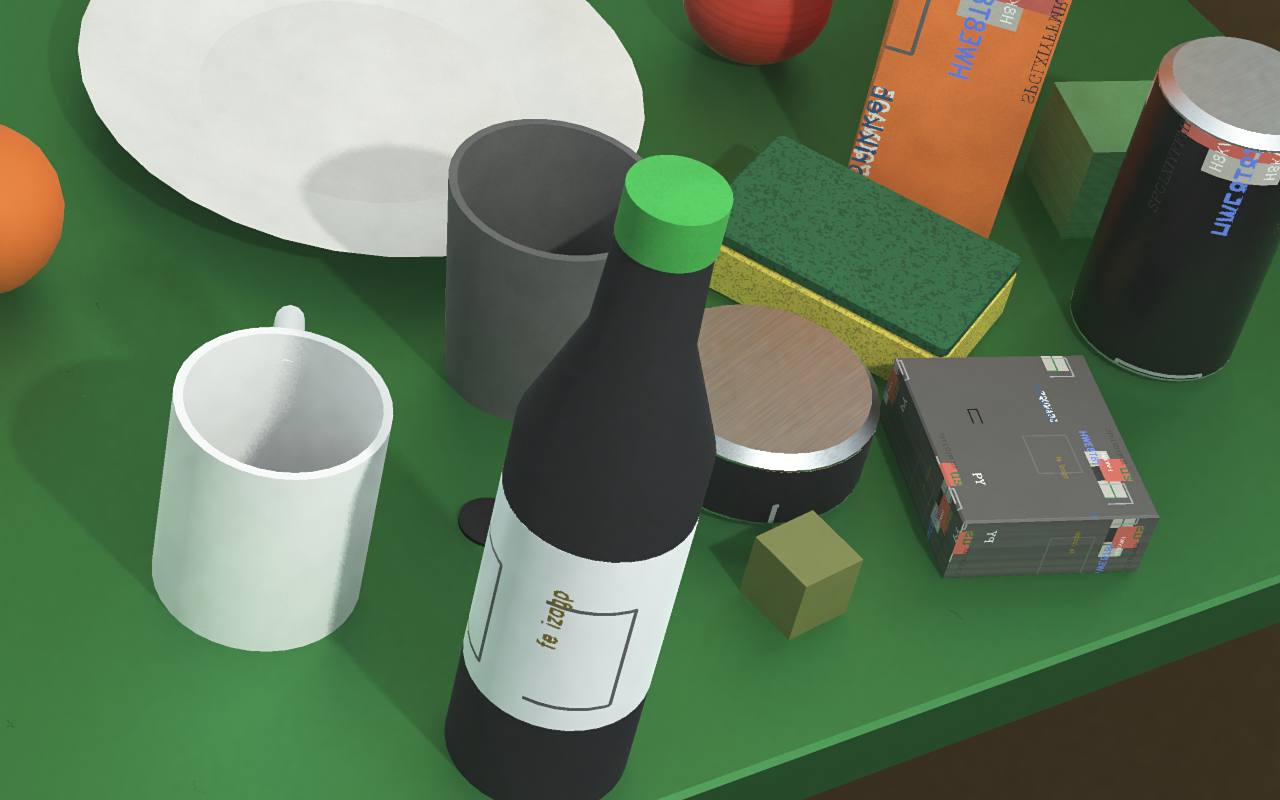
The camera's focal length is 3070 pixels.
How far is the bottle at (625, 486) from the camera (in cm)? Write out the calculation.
Physical size ≈ 5.9 cm
Edges: (505, 458), (701, 504)
Size in pixels = √((701 − 505)² + (504 − 458)²) = 201 px
Distance = focal length × physical size / size in pixels = 3070 × 5.9 / 201 = 90.1 cm
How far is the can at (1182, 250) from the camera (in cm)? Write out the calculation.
Physical size ≈ 13.4 cm
Edges: (1135, 374), (1261, 44)
Size in pixels = √((1261 − 1135)² + (374 − 44)²) = 353 px
Distance = focal length × physical size / size in pixels = 3070 × 13.4 / 353 = 116.5 cm
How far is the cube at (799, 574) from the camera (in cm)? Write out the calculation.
Physical size ≈ 3.7 cm
Edges: (762, 612), (838, 536)
Size in pixels = √((838 − 762)² + (612 − 536)²) = 107 px
Distance = focal length × physical size / size in pixels = 3070 × 3.7 / 107 = 106.2 cm
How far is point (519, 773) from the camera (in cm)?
95.6
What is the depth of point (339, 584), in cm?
98.9
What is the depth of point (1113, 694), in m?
1.810
